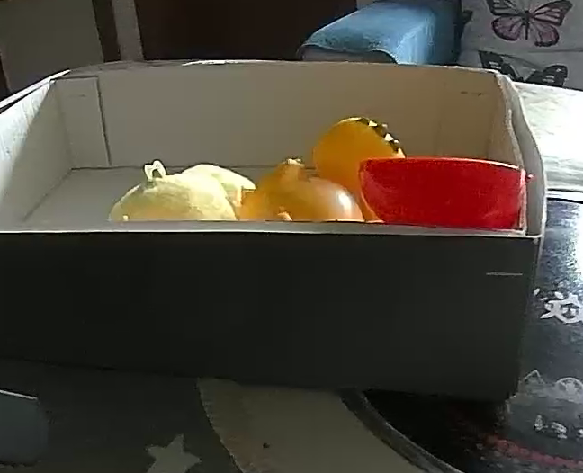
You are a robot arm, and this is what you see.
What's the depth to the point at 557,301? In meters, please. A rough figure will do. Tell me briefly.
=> 0.28 m or so.
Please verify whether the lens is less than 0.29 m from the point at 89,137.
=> No.
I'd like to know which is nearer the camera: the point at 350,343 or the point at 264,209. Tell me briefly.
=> The point at 350,343 is the nearer one.
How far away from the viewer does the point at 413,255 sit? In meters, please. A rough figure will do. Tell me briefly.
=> That's 0.20 m.
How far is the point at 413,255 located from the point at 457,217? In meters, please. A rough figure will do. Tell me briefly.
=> Straight line: 0.02 m.
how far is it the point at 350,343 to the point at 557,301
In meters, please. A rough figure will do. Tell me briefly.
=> ~0.12 m
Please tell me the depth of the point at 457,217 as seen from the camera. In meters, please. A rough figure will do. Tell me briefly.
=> Somewhere near 0.21 m.
